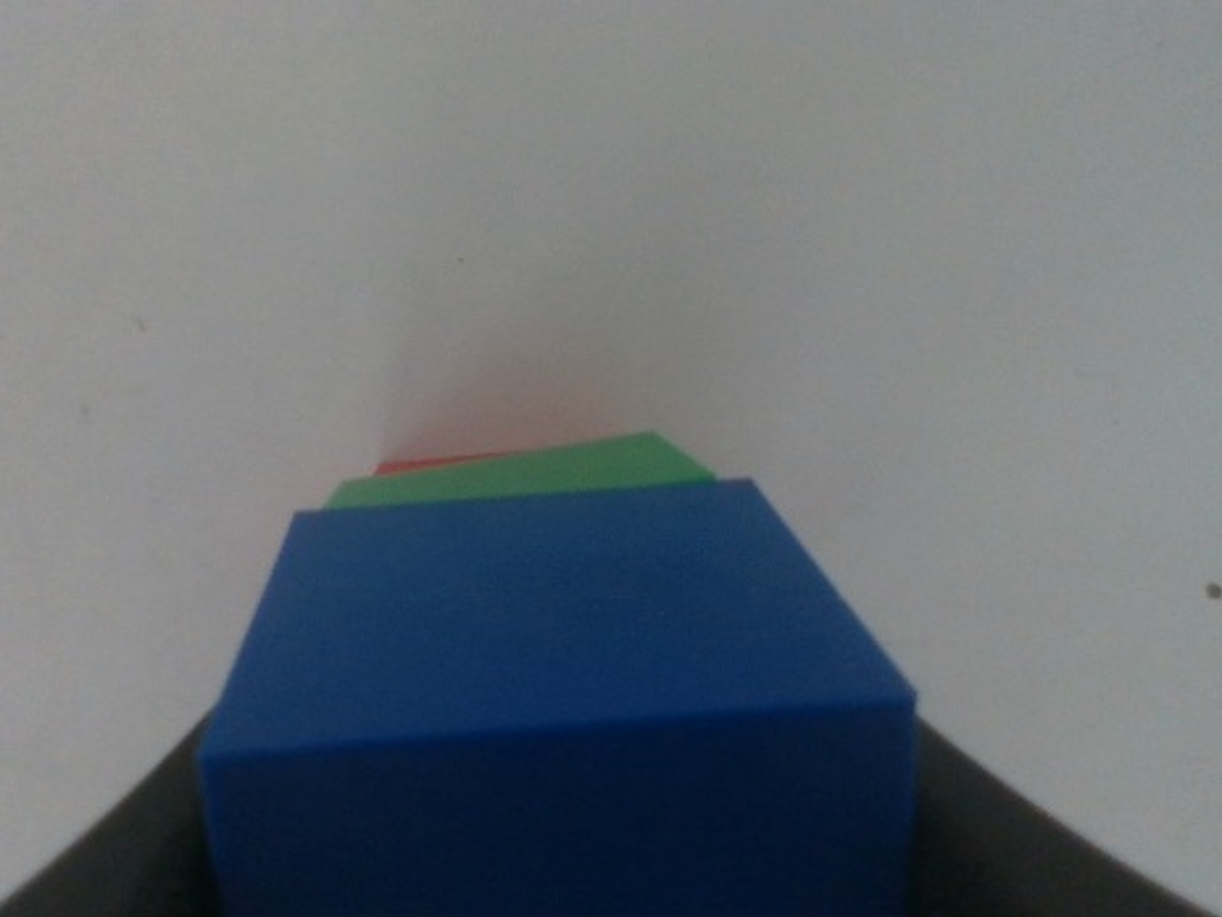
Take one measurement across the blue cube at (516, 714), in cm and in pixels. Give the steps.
Physical span ≈ 6.1 cm
Opposite edges: (214, 714), (912, 714)
Apparent span = 912 - 214 = 698 px
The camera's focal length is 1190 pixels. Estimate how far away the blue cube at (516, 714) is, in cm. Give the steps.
Distance from the camera = focal length × physical span / apparent span = 1190 × 6.1 / 698 = 10.4 cm
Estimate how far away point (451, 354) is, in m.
0.234
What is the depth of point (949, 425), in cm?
23.9
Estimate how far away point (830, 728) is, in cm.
10.5
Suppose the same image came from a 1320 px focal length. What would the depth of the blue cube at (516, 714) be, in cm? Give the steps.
Distance from the camera = focal length × physical span / apparent span = 1320 × 6.1 / 698 = 11.5 cm
